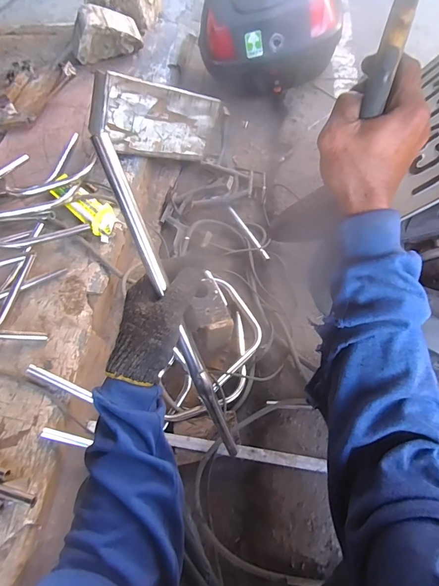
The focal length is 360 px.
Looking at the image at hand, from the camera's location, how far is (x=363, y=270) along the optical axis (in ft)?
0.96

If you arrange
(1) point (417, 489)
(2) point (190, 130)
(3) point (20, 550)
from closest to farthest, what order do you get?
(1) point (417, 489) → (3) point (20, 550) → (2) point (190, 130)

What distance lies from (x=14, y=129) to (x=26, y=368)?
877mm

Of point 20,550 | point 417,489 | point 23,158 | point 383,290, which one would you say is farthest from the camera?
point 23,158

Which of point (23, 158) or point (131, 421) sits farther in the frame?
point (23, 158)

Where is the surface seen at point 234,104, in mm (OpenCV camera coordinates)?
(60, -751, 1427)

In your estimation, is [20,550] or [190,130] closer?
[20,550]

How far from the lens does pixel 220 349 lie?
3.051ft

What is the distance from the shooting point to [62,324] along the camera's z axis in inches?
33.76

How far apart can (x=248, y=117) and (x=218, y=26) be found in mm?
322

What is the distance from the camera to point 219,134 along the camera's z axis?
1.29 metres

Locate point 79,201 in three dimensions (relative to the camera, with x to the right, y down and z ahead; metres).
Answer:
(-0.396, -0.259, 1.013)

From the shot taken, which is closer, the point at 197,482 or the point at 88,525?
the point at 88,525

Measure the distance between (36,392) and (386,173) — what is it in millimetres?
793

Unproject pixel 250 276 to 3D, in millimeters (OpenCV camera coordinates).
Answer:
(92, -49, 1049)

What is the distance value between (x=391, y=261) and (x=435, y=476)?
0.16 m

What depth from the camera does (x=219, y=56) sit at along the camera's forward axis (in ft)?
4.39

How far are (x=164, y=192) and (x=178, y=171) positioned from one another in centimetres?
11.9

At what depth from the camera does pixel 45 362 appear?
80.9 centimetres

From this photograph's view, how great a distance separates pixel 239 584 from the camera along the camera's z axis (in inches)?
27.94

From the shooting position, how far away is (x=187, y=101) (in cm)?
115.7

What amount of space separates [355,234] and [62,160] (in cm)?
110.5

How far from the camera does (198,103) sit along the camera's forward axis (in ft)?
3.89
